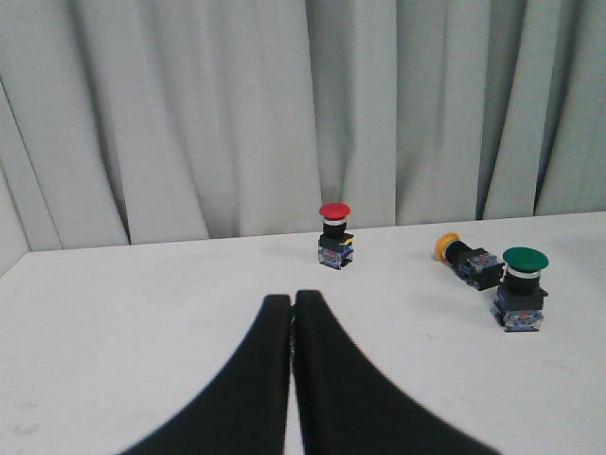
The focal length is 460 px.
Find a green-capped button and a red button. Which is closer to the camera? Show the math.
Green-capped button: pixel (525, 260), depth ≈ 42.6 cm
Red button: pixel (335, 210), depth ≈ 56.1 cm
Depths: 42.6 < 56.1
Closer to the camera: green-capped button
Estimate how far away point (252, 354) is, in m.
0.085
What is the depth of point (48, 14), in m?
0.545
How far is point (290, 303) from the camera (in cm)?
11.1
